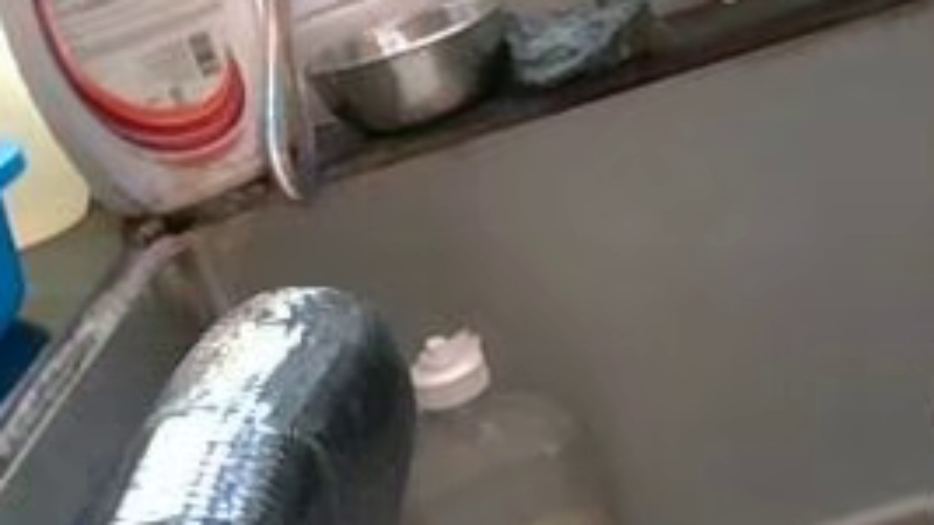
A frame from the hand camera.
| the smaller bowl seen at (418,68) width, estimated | 7.4 cm |
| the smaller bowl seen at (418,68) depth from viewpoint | 54.3 cm |
